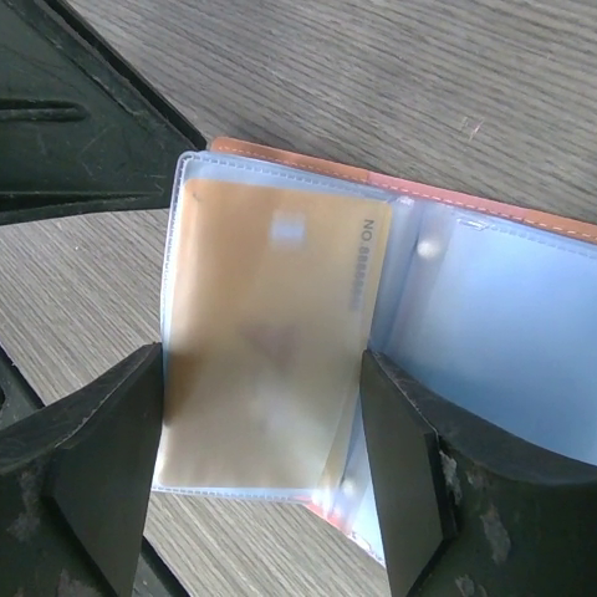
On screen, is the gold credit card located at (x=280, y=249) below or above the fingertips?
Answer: above
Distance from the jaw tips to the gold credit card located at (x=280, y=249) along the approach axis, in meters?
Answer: roughly 0.012 meters
